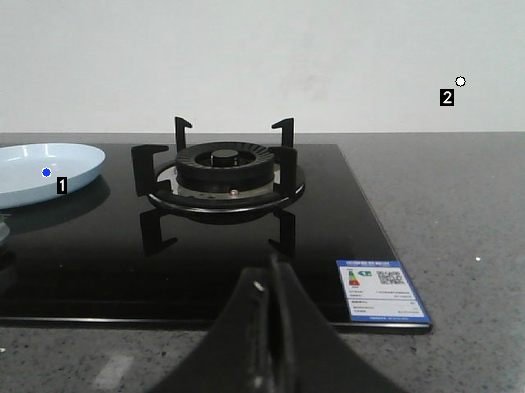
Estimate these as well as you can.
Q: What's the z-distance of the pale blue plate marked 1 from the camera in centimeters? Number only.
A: 49.4
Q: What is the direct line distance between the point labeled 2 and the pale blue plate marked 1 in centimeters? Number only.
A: 64.6
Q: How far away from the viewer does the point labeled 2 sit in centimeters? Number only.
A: 68.4
